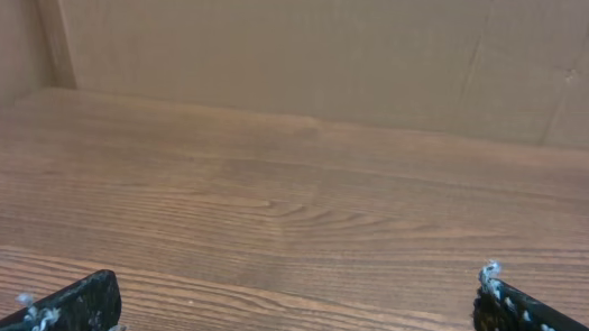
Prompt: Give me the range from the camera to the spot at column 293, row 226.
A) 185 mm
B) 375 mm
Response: B

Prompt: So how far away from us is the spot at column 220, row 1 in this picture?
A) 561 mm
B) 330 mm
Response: A

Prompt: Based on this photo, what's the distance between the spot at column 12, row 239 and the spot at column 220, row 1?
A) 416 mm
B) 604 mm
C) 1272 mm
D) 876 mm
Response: A

